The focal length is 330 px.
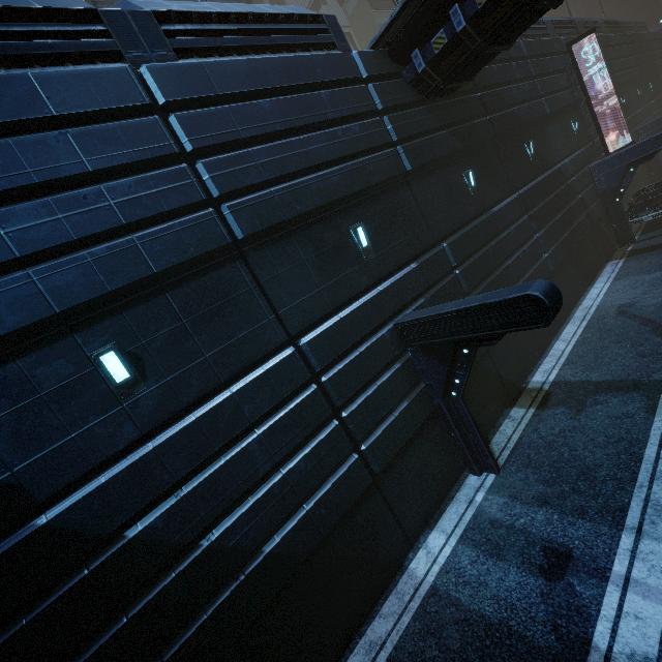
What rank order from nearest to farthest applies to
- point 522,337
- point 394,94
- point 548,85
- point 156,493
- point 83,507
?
1. point 83,507
2. point 156,493
3. point 394,94
4. point 522,337
5. point 548,85

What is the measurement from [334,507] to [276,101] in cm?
908

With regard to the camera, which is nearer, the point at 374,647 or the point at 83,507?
the point at 83,507

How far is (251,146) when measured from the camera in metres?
7.33

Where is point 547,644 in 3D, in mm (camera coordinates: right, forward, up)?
(3519, 5375, -5098)

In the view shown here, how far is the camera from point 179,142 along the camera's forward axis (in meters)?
6.46

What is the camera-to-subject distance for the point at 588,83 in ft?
66.8

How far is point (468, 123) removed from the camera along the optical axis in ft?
39.5

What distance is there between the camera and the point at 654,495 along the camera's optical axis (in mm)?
6547

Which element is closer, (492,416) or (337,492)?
(337,492)

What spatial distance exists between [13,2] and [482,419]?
46.1 feet

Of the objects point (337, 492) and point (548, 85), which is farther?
point (548, 85)

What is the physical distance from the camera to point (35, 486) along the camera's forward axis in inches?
185

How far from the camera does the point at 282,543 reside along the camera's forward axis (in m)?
6.25

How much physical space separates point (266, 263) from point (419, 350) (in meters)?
4.28

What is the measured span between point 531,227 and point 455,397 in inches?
360

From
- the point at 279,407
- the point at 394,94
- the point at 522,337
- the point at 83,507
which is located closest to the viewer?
the point at 83,507

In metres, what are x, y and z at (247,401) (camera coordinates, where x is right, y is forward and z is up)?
(-1.58, 6.27, -1.34)

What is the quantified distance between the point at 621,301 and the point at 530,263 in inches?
175

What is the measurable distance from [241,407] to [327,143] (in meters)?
6.62

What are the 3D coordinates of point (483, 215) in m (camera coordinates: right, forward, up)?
(5.47, 11.87, 4.13)

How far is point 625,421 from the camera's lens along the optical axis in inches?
331

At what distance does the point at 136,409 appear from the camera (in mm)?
5473
